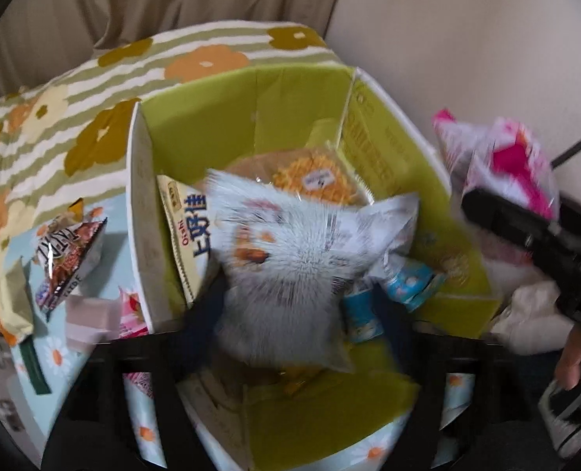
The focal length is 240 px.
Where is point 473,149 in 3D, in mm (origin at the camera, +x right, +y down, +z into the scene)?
(83, -38, 81)

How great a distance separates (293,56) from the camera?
2.279 ft

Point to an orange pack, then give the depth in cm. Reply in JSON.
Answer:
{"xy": [315, 174], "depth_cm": 27.6}

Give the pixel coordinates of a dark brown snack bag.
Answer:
(65,260)

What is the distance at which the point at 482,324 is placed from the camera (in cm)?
14.5

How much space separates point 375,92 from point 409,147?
0.252ft

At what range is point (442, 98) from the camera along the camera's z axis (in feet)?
1.86

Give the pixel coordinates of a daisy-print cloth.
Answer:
(56, 354)

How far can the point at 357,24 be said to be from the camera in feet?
2.40

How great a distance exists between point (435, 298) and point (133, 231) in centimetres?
28.6

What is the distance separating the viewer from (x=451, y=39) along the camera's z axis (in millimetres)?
417

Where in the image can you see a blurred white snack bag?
(292,260)

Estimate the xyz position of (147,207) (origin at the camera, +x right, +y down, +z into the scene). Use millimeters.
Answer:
(-112, -20, 164)

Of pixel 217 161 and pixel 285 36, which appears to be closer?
pixel 217 161

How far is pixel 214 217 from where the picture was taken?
187 millimetres

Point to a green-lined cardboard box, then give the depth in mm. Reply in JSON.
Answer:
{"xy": [139, 213], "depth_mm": 148}

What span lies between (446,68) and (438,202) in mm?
661

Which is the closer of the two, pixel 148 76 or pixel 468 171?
pixel 468 171

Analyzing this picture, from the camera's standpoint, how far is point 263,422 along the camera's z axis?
16.0 cm

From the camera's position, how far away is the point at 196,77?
604 millimetres

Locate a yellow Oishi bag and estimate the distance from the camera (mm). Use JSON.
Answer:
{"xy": [186, 236], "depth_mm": 182}

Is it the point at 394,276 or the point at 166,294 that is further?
the point at 394,276

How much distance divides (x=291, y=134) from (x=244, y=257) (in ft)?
0.64
